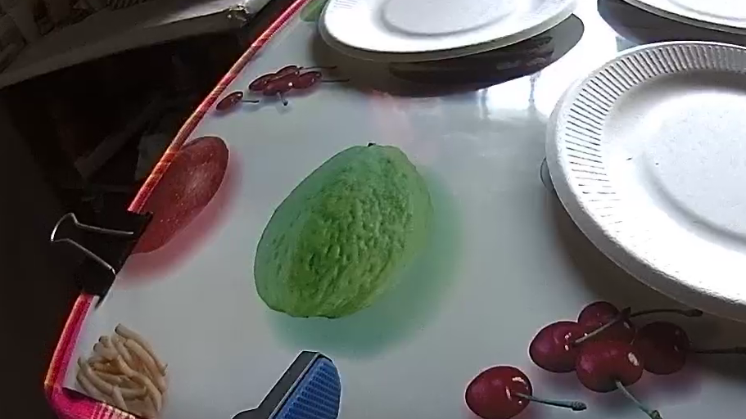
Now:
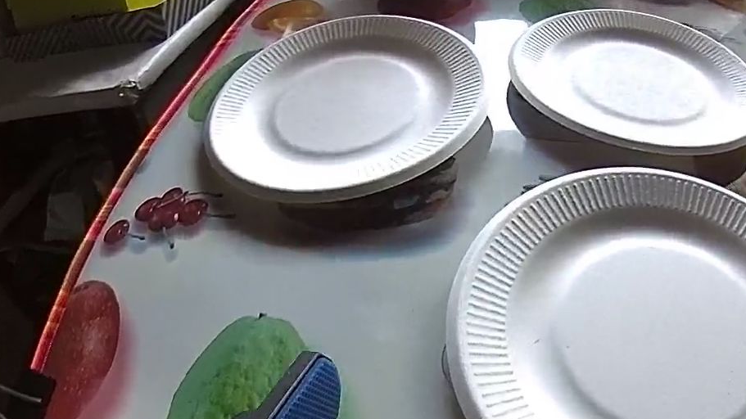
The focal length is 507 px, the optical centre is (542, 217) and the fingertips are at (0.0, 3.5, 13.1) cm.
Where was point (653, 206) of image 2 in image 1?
[733, 71]
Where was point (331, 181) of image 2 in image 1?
[439, 46]
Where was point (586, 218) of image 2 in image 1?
[673, 75]
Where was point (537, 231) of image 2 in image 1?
[628, 80]
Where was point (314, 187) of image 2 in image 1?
[424, 49]
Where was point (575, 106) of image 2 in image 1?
[661, 2]
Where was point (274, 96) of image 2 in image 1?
out of view
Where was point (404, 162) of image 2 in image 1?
[505, 33]
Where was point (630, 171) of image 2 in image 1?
[710, 44]
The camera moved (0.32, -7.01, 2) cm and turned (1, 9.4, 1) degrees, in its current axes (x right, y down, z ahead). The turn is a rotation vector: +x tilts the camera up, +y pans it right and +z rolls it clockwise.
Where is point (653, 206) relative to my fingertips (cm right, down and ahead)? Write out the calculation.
Match in image 1: (733, 71)
Lens distortion: too large to triangulate
Depth by eye ≈ 24.4 cm
Right of the camera = (x − centre x) × depth ÷ focal length = (653 − 542) × 24.4 ÷ 507 = 5.3 cm
Down from the camera = (y − centre y) × depth ÷ focal length = (206 − 217) × 24.4 ÷ 507 = -0.5 cm
From the fingertips = (right, down, depth) − fingertips = (5.3, -0.5, 24.4) − (0.0, 3.5, 13.1) = (5.3, -4.0, 11.3) cm
If I closed now, would that point be between the fingertips? no
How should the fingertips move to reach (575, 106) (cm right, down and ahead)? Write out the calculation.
Match in image 1: (661, 2)
Lens distortion: too large to triangulate
Depth by eye ≈ 29.7 cm
Right of the camera = (x − centre x) × depth ÷ focal length = (575 − 542) × 29.7 ÷ 507 = 1.9 cm
Down from the camera = (y − centre y) × depth ÷ focal length = (106 − 217) × 29.7 ÷ 507 = -6.5 cm
From the fingertips = (right, down, depth) − fingertips = (1.9, -6.5, 29.7) − (0.0, 3.5, 13.1) = (1.9, -10.0, 16.6) cm
If I closed now, would that point be between the fingertips? no
